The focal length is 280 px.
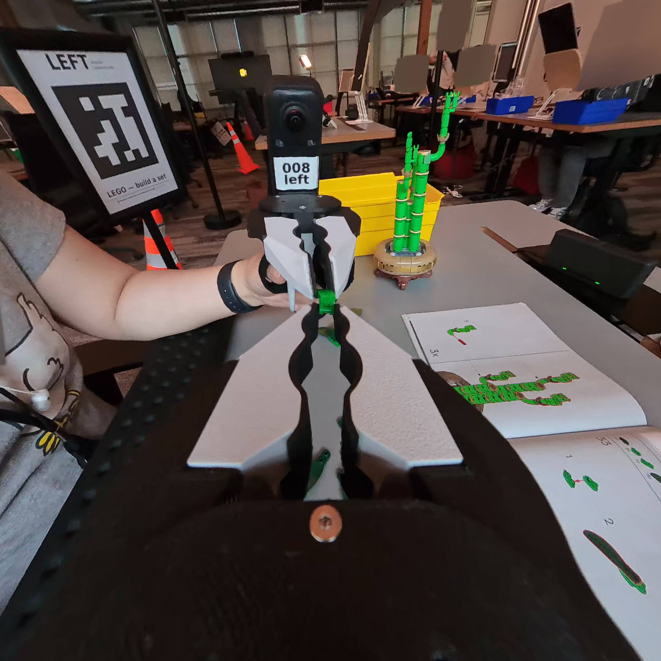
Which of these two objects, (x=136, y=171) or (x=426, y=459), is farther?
(x=136, y=171)

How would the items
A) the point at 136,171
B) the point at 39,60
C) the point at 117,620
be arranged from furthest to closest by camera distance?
the point at 136,171, the point at 39,60, the point at 117,620

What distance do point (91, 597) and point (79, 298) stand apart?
0.398m

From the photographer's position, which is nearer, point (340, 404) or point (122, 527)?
point (122, 527)

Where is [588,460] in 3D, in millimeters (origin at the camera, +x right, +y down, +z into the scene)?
(212, 107, 228)

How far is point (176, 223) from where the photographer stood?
2.937 m

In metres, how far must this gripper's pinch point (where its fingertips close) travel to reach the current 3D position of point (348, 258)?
0.042

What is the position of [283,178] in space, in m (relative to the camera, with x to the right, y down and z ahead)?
(-0.043, -0.138, 0.251)

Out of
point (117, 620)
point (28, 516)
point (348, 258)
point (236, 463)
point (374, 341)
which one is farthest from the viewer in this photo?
point (28, 516)

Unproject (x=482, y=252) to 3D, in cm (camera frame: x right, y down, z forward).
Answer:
(29.1, -15.0, 53.1)

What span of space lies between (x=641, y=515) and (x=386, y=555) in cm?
28.4

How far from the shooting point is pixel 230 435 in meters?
0.070

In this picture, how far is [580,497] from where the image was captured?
8.36 inches

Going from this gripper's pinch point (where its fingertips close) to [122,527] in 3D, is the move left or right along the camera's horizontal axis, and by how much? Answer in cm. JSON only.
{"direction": "left", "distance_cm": 3.8}

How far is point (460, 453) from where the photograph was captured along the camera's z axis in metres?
0.066

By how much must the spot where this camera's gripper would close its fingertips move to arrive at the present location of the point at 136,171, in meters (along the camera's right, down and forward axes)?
(-0.453, -0.360, 0.496)

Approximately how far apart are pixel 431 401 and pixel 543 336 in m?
0.361

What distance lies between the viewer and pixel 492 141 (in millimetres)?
3547

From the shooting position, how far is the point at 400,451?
0.066 metres

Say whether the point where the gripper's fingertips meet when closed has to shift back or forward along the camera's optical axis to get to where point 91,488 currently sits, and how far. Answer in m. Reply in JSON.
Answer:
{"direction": "forward", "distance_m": 0.075}

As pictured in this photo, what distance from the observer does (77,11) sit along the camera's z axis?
4.741m

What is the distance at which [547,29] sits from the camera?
169.5 centimetres

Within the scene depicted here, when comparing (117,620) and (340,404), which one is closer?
(117,620)

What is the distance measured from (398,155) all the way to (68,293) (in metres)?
5.701

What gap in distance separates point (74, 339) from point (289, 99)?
1588 mm

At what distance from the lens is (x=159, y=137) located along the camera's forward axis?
67.8 cm

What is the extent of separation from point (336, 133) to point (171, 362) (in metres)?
1.684
